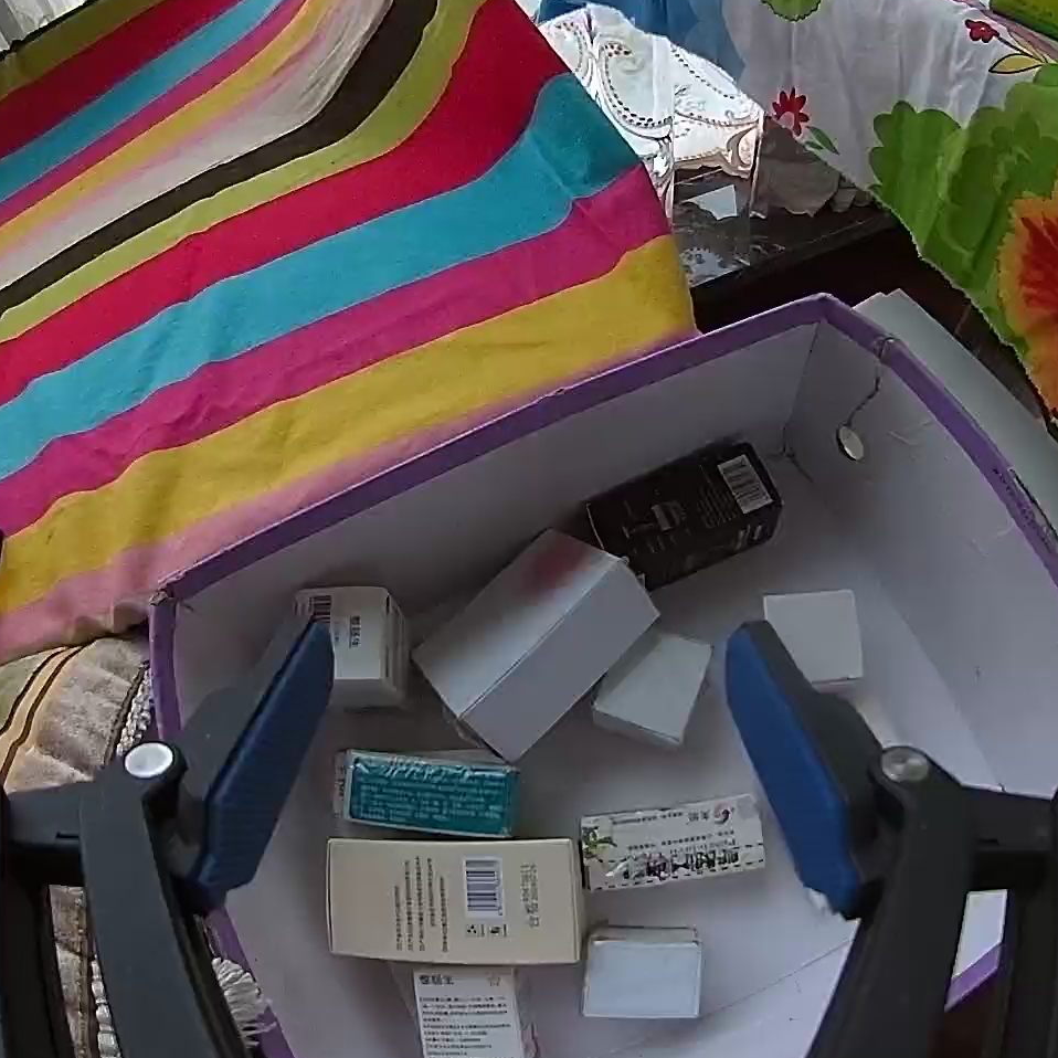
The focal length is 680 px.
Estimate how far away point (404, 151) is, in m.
0.38
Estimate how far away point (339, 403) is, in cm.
27.8
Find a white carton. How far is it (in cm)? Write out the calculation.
Pixel: (565, 607)
Opposite edges: (456, 715), (617, 557)
Apparent size = √((617 − 456)² + (715 − 557)²) = 226 px
True size ≈ 8.6 cm
Distance = focal length × true size ÷ apparent size = 680 × 8.6 ÷ 226 = 25.9 cm
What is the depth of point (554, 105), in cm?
31.7
